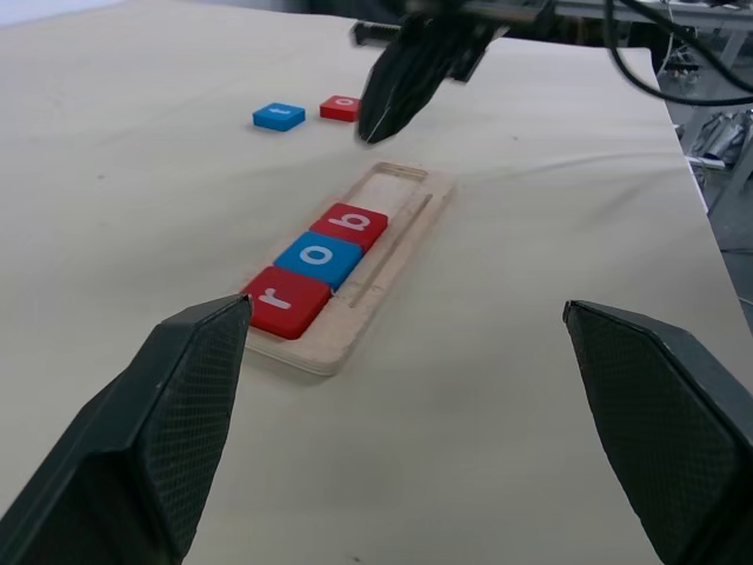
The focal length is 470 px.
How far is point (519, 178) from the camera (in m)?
0.289
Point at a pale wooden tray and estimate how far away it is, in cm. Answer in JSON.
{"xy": [412, 194], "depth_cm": 25.2}
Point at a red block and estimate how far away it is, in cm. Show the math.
Location: (288, 299)
Edges: (244, 290), (317, 314)
Span in the image = √((317 − 244)² + (314 − 290)²) = 77 px
Real span ≈ 3.0 cm
Distance from the camera = focal length × real span / span in the image = 470 × 3.0 / 77 = 18.3 cm
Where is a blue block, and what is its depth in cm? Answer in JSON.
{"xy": [322, 258], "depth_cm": 19.7}
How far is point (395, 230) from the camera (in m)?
0.224
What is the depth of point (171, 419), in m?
0.064
